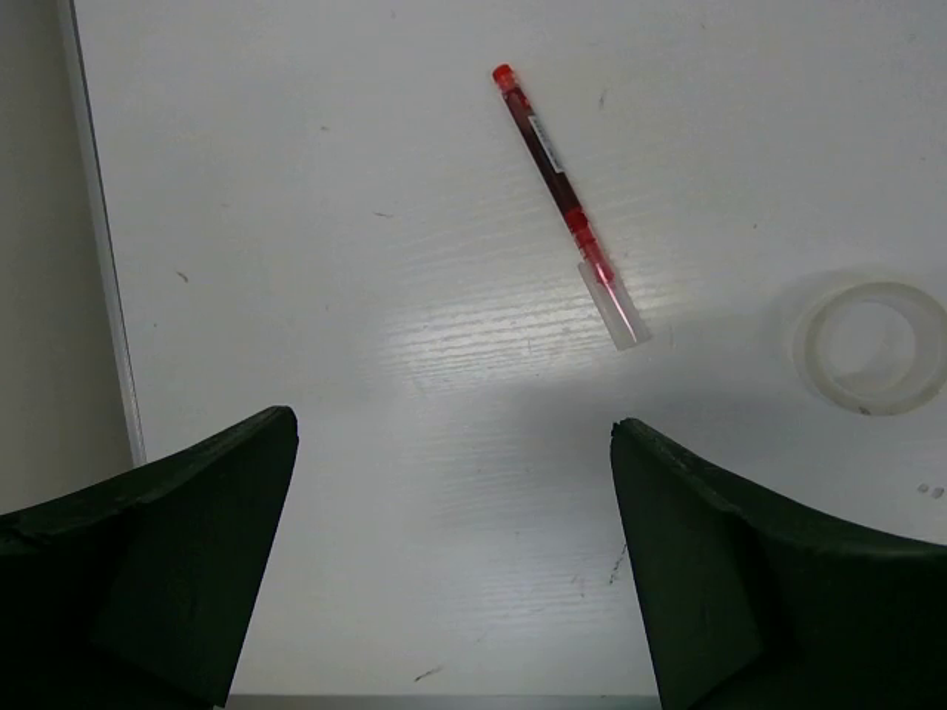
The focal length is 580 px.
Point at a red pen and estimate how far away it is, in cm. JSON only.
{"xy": [623, 321], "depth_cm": 26.0}
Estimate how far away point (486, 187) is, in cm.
27.6
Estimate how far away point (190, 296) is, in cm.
32.8
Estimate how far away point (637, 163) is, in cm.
25.6
